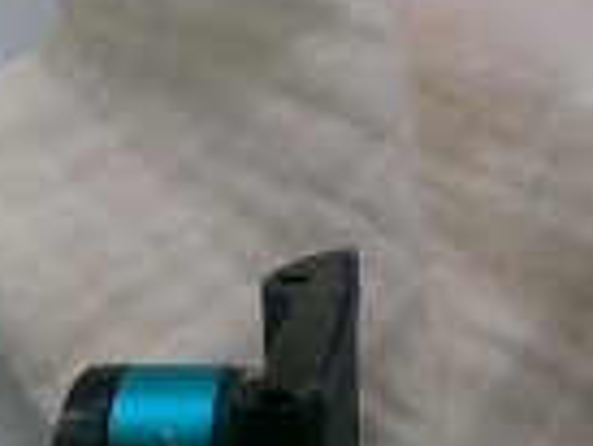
So how far away from us is the cloth near 569,28 in this picture?

147 millimetres

Please compute the straight-line distance between the spot at pixel 465,248 and the cloth near 569,28.

49 millimetres

Which object, the spot at pixel 313,309 or the spot at pixel 465,248, has more distance to the camera?

the spot at pixel 465,248

camera to the spot at pixel 192,158 distance pls

123 millimetres

What distance is the spot at pixel 439,409 from the camera at?

104 millimetres

The spot at pixel 140,179 is how far from the camera?

122 millimetres

How far is the spot at pixel 140,179 from the spot at pixel 313,309?

43 millimetres

